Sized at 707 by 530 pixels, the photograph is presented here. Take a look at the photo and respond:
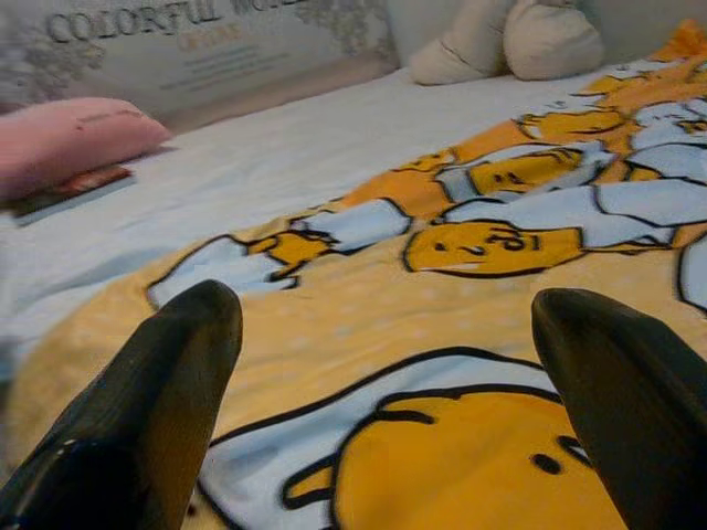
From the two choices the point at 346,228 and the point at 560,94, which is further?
the point at 560,94

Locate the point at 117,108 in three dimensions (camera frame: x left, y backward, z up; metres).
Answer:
(0.483, -0.918, 0.315)

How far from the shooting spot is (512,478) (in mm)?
184

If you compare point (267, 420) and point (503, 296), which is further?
point (503, 296)

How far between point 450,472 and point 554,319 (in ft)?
0.402

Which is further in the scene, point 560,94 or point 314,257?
point 560,94

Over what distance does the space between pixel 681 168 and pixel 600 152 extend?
0.087 metres

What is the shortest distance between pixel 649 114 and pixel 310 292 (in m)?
0.567

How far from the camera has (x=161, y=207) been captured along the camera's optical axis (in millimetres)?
642

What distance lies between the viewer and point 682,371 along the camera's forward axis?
2.56 inches

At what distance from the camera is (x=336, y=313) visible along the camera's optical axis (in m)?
0.301

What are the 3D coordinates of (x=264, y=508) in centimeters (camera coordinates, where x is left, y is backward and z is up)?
(3.8, -19.3, -10.6)

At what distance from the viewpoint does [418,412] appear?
218mm

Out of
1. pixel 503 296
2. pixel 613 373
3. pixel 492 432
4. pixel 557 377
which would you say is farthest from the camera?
pixel 503 296

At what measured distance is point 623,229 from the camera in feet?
1.126

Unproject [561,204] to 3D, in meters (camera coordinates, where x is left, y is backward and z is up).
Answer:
(-0.187, -0.399, 0.051)

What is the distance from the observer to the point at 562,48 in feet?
3.084

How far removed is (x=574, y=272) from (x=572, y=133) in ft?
1.190

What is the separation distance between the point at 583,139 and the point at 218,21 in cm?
104.3

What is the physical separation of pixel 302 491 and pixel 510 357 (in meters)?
0.126

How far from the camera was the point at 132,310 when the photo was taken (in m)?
0.346

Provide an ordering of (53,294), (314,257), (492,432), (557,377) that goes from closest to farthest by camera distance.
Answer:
1. (557,377)
2. (492,432)
3. (314,257)
4. (53,294)

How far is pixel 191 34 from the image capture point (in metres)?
1.169
